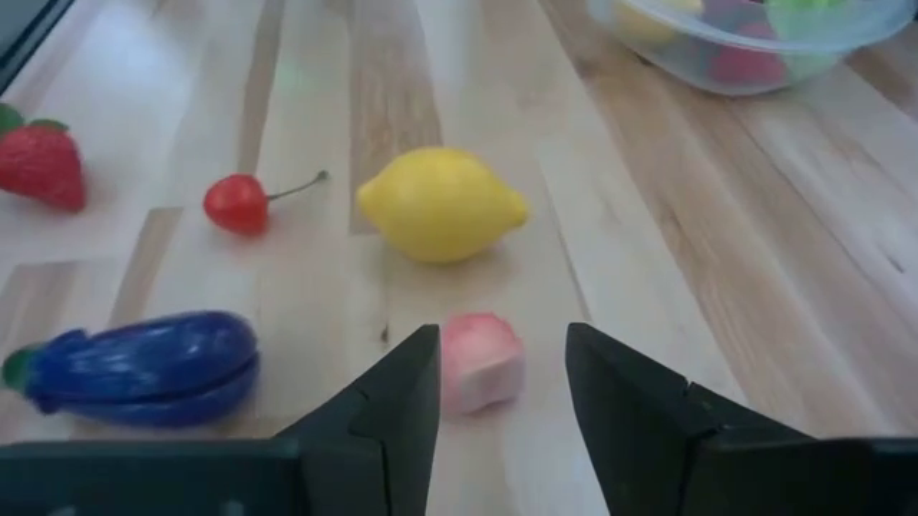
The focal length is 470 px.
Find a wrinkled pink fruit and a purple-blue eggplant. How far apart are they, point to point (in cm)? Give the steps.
Wrinkled pink fruit: at (482, 364), depth ≈ 13.8 cm
Purple-blue eggplant: at (161, 373), depth ≈ 12.9 cm
Gap in the image plane ≈ 9.0 cm
Depth gap = 13.8 − 12.9 = 0.9 cm
Straight-line distance = √(gap in the image plane² + depth gap²) = √(9.0² + 0.9²) = 9.0 cm
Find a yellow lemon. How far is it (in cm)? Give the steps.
Location: (441, 207)
Edges: (392, 244), (489, 167)
Size in the image = √((489 − 392)² + (244 − 167)²) = 124 px
Real size ≈ 4.5 cm
Distance = focal length × real size / size in the image = 470 × 4.5 / 124 = 17.1 cm
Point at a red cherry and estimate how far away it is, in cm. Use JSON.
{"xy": [237, 201], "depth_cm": 18.2}
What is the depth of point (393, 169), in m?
0.170
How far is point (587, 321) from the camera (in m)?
0.175
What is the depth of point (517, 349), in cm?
14.1
